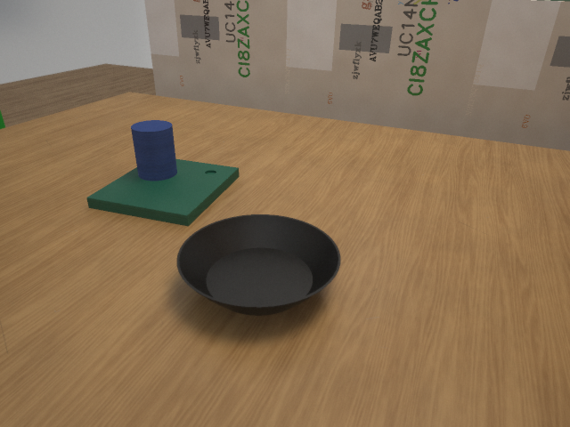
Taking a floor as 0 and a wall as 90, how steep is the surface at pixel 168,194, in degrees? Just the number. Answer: 0
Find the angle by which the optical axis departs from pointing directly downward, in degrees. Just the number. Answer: 62
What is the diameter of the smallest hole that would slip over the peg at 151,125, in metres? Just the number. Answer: 0.048
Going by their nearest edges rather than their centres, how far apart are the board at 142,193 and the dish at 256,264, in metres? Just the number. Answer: 0.058
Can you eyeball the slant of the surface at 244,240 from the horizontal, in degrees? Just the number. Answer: 49
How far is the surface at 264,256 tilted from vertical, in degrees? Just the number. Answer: 90
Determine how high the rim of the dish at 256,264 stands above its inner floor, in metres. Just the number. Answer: 0.025
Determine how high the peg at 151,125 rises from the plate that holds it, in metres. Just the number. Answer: 0.062
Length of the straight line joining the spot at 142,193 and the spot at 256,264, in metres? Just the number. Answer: 0.188
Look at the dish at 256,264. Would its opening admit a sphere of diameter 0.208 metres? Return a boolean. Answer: False
